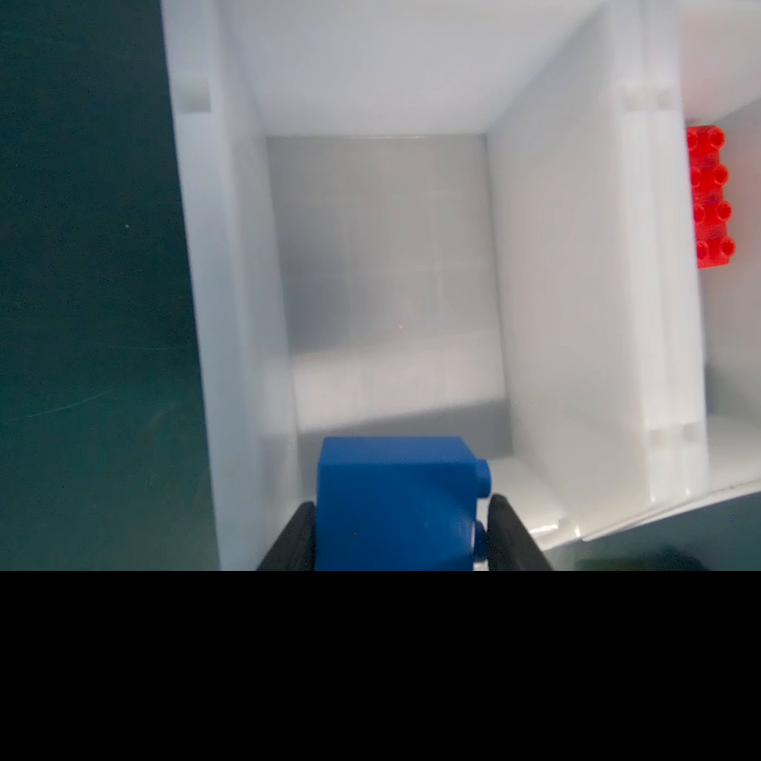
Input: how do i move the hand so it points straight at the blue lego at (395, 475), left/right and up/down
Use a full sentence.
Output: Relative to where the gripper currently aims, the blue lego at (395, 475) lies 0.1cm left and 1.8cm up.
